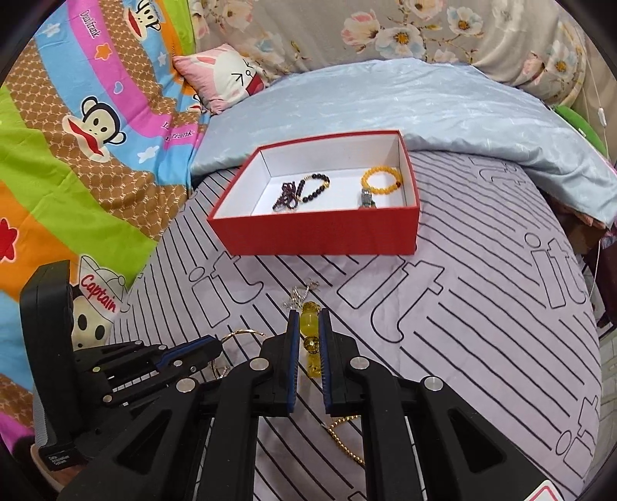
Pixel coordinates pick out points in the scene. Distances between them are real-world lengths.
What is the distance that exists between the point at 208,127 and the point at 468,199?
775mm

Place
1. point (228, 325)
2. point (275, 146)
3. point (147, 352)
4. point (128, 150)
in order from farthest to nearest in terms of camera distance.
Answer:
point (128, 150) → point (275, 146) → point (228, 325) → point (147, 352)

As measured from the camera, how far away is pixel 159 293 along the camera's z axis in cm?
29.7

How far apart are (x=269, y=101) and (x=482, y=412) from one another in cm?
90.8

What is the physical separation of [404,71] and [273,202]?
2.771 feet

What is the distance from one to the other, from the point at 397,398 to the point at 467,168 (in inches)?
14.99

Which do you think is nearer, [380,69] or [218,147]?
[218,147]

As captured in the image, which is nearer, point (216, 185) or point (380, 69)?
point (216, 185)

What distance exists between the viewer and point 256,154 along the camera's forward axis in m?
0.360

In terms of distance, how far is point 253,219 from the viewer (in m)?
0.241

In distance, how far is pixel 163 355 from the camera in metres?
0.149

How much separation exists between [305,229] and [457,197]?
212mm

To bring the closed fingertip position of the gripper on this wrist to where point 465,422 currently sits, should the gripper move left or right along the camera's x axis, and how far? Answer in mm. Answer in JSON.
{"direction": "right", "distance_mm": 42}

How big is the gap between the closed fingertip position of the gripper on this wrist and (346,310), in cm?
9.9

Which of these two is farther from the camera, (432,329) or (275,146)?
(275,146)

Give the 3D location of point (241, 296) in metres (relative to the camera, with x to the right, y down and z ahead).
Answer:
(-0.077, 0.043, 0.261)

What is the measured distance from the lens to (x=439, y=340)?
0.178m

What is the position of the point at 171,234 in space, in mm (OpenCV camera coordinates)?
(-252, -45, 380)

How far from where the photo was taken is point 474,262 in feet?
0.689

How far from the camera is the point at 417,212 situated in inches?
7.57

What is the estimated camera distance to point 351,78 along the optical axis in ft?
2.318

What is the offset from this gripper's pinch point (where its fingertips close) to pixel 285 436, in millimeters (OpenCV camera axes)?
(-21, 113, 32)

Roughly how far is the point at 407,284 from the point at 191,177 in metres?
0.510

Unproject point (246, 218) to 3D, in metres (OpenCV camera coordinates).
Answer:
(-0.066, -0.043, 0.241)

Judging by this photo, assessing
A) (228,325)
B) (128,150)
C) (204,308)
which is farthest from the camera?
(128,150)

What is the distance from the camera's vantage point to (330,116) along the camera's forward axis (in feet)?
1.498

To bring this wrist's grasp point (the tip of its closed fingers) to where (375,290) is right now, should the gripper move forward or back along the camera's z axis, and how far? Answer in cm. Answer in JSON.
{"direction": "forward", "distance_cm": 9.7}
